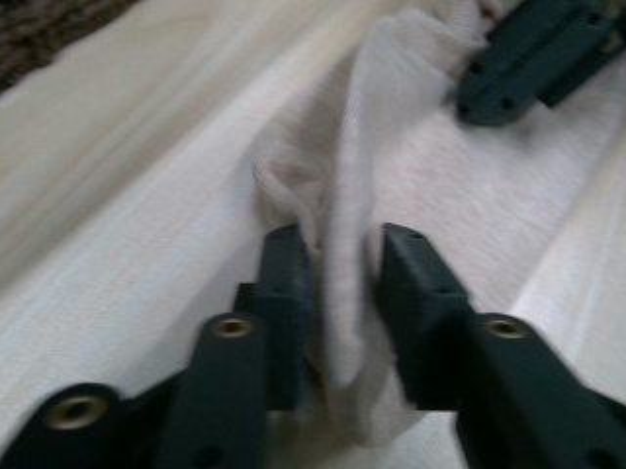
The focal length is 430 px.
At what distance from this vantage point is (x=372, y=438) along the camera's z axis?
0.291 ft

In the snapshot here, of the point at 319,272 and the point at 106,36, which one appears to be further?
the point at 106,36

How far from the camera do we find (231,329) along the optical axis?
0.067m

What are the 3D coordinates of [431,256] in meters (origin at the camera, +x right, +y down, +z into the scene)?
(0.023, 0.004, 0.083)

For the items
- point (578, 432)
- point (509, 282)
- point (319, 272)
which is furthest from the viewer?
point (509, 282)

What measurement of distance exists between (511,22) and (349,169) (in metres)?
0.056

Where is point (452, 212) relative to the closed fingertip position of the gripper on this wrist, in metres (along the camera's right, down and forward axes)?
(0.030, -0.014, 0.001)

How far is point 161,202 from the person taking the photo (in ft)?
0.390

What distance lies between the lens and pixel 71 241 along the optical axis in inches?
4.35

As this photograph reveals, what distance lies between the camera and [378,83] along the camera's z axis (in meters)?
0.113

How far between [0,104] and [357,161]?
10.6 cm

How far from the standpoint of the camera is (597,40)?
113mm

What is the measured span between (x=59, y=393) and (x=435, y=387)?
0.058 metres

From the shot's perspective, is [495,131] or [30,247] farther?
[495,131]

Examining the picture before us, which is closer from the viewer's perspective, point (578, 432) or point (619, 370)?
point (578, 432)

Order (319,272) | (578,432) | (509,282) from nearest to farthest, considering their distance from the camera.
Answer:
(578,432)
(319,272)
(509,282)

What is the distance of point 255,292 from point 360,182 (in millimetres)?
41

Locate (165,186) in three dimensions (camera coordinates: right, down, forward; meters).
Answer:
(-0.042, -0.014, 0.121)

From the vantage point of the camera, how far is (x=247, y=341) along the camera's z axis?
0.064m

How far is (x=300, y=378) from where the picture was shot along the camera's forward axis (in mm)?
74

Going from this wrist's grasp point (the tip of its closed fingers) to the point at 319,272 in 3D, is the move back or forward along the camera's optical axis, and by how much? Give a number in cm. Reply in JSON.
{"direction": "back", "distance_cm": 1.9}

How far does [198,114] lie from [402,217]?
0.071 metres

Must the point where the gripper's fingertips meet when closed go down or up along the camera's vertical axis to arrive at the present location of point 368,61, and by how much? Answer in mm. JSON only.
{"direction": "up", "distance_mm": 53}

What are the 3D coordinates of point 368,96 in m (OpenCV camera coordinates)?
(0.014, -0.035, 0.109)

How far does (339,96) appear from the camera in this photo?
142 millimetres

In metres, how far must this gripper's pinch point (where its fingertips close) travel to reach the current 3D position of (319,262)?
0.019
